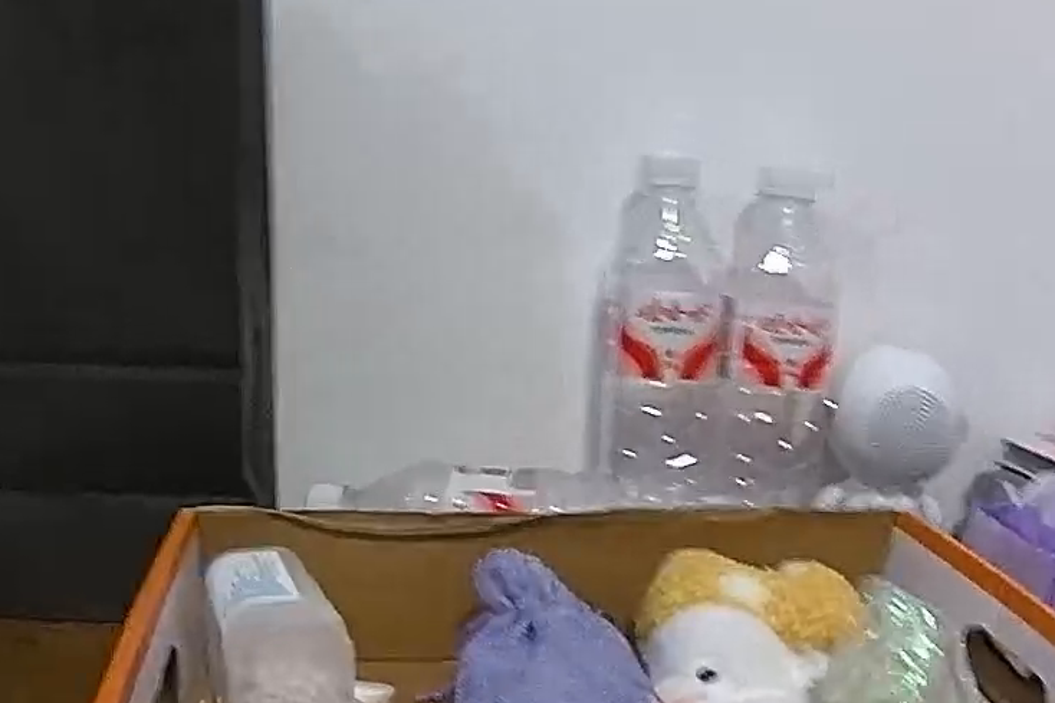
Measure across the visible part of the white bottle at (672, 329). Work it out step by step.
True size ~ 6.5 cm
Edges: (600, 327), (723, 332)
Apparent size = sqrt((723 - 600)**2 + (332 - 327)**2) = 123 px
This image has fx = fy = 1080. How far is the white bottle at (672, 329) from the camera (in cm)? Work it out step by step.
Distance from the camera = focal length * true size / apparent size = 1080 * 6.5 / 123 = 57.1 cm
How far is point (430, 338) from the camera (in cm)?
59.4
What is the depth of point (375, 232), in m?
0.576
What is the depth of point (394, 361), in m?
0.599
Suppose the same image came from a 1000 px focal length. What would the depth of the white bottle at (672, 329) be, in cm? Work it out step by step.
Distance from the camera = focal length * true size / apparent size = 1000 * 6.5 / 123 = 52.8 cm
